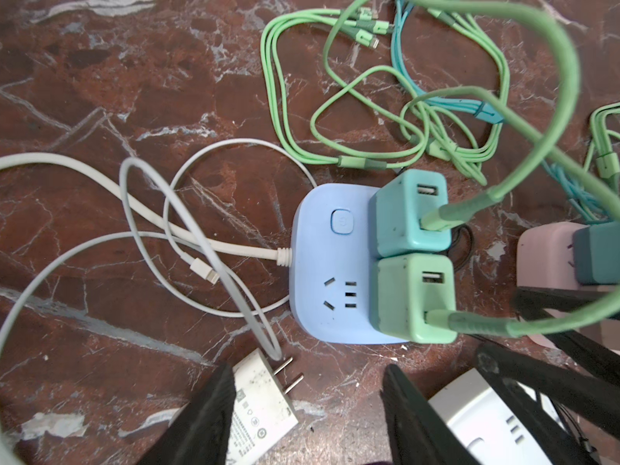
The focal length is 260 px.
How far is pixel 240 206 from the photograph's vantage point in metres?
0.195

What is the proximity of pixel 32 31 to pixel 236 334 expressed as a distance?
9.98 inches

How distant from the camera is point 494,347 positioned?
0.127 meters

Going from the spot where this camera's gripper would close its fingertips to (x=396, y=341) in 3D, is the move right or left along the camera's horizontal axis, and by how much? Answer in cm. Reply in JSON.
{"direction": "right", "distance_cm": 5.6}

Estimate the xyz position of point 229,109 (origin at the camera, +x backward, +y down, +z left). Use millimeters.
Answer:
(-208, -91, 64)

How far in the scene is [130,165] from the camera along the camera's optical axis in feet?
0.608

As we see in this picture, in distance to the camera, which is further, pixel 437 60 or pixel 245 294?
pixel 437 60

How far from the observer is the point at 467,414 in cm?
17.0

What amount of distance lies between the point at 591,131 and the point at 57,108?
0.493 meters

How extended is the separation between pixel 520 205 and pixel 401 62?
168mm

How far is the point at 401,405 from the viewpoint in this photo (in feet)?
0.249

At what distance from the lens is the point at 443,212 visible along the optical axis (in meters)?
0.120

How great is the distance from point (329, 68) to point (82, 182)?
210mm

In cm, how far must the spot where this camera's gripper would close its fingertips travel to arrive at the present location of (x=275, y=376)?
8.1

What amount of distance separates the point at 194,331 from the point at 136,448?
0.222ft

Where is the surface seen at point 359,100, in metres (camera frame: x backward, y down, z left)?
(-0.234, -0.110, -0.044)

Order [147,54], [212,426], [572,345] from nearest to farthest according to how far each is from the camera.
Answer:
1. [212,426]
2. [572,345]
3. [147,54]

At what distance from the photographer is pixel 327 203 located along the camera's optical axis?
17.5cm

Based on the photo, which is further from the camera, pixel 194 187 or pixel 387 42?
pixel 387 42

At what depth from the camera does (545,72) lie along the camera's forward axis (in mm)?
288

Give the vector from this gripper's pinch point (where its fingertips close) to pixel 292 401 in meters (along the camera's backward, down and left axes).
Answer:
(-0.084, 0.057, 0.011)

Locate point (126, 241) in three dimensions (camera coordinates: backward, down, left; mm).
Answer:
(-176, 6, 124)

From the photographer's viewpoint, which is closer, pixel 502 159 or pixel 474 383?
pixel 474 383

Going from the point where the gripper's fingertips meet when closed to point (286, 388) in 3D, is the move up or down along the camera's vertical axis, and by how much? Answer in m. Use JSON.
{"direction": "down", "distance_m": 0.049}

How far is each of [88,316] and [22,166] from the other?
104 millimetres

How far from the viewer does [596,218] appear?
235 mm

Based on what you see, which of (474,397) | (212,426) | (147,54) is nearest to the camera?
(212,426)
